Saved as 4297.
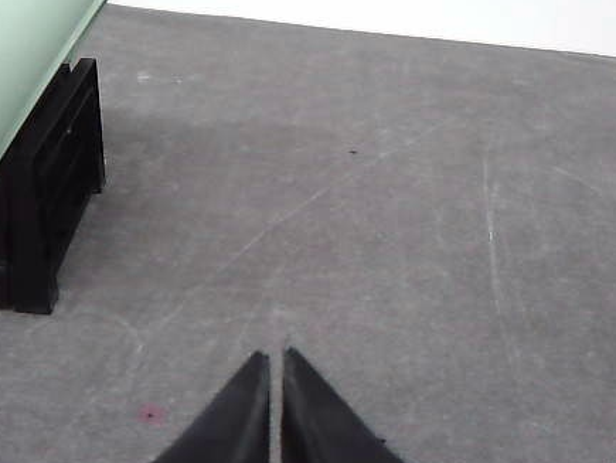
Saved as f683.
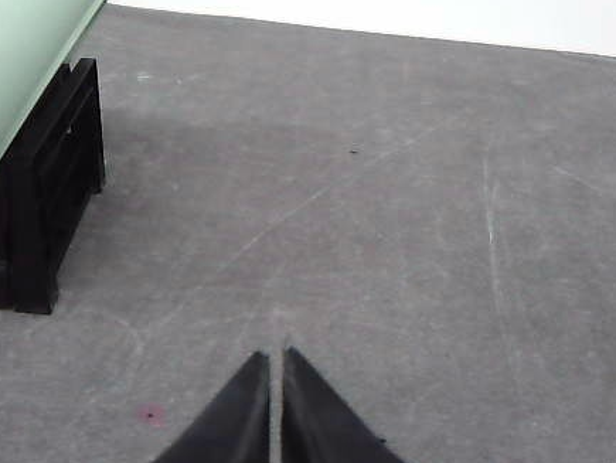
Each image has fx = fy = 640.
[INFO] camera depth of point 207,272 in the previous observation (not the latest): 32.7 centimeters
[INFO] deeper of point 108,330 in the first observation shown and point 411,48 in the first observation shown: Point 411,48 in the first observation shown
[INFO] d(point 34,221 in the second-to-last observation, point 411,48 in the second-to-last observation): 50.0 centimeters
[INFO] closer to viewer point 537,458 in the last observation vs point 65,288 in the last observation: Point 537,458 in the last observation
